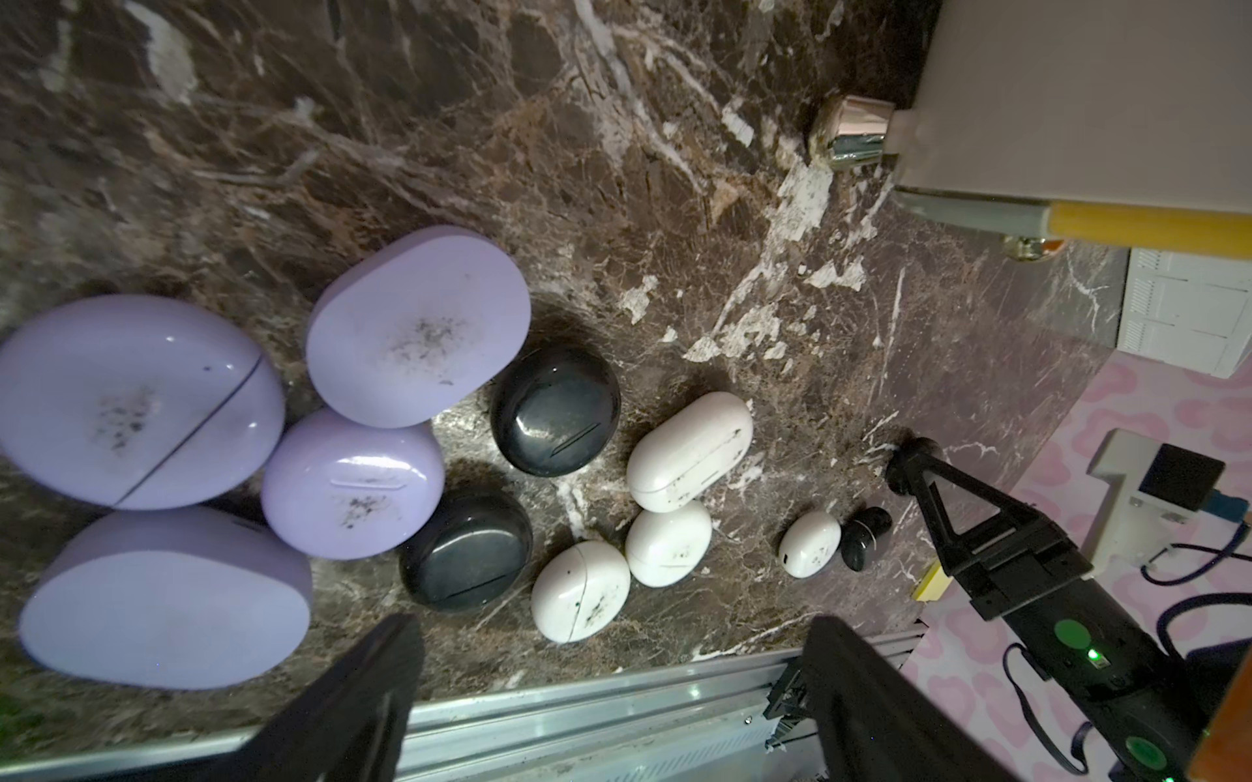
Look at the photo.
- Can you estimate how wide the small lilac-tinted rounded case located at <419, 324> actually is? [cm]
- 5.7cm
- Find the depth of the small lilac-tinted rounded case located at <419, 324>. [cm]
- 11.1cm
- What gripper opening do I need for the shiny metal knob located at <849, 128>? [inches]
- 1.0in
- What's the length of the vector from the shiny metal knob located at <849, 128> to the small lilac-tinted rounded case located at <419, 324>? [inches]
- 6.5in
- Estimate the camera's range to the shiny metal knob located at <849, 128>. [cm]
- 16.4cm
